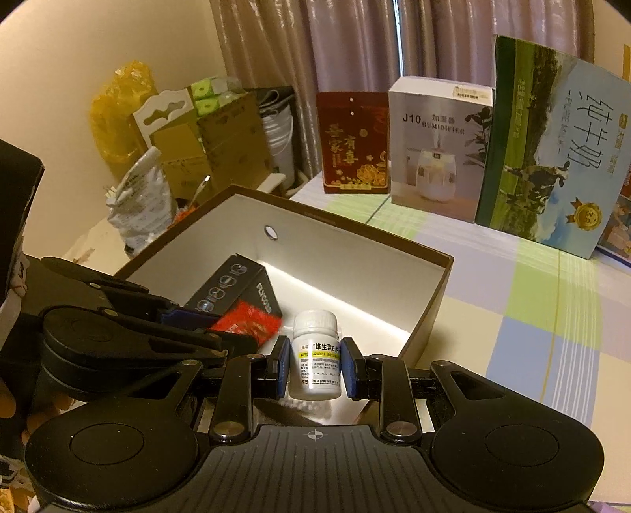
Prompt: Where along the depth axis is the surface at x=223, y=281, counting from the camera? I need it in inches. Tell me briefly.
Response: Approximately 10.2 inches.

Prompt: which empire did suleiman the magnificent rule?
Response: he ruled the ottoman empire.

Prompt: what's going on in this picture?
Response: a black gripper is holding a small white bottle over an open white-lined box, next to a table with packaged goods on it.

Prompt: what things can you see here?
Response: gripper, white bottle, open box, black carton, red packet, packaged goods, tablecloth, curtains

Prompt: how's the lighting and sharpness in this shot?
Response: warm indoor light, mostly sharp

